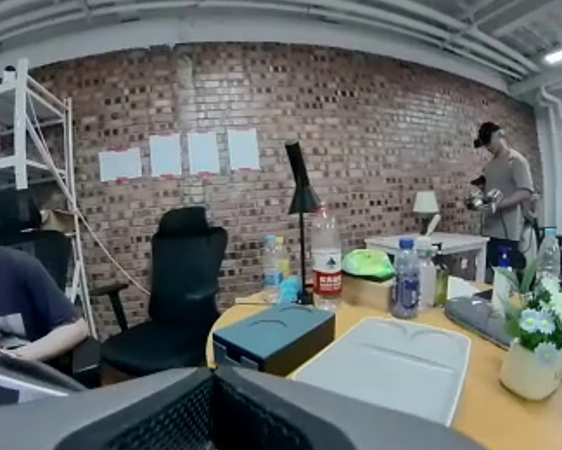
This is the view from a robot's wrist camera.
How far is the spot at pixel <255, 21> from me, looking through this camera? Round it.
I'd say 69 inches.
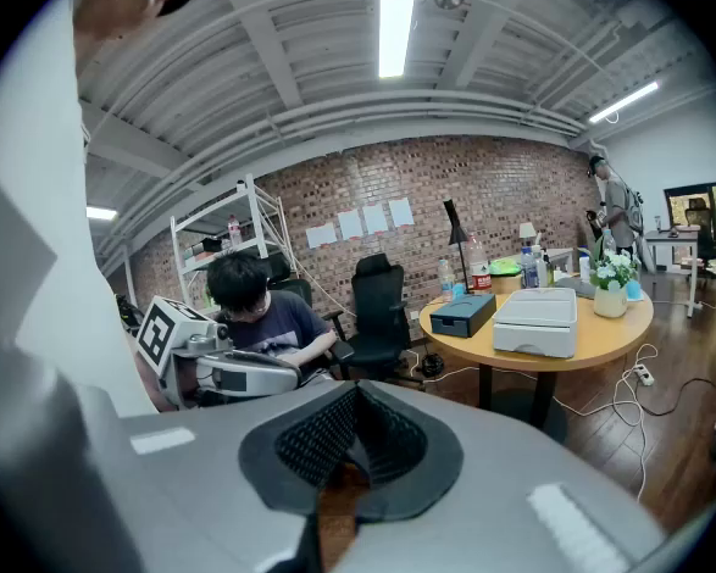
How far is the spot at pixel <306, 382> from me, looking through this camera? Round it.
I'd say 27 inches.
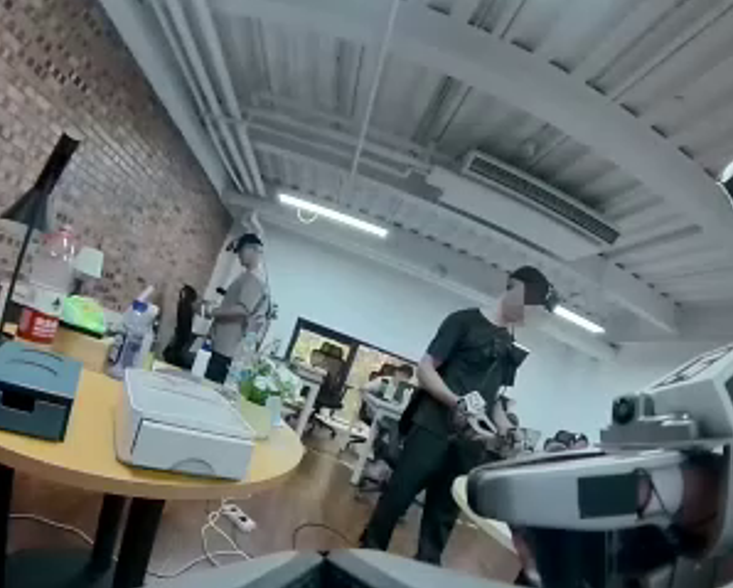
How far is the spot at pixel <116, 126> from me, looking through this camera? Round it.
I'd say 79 inches.
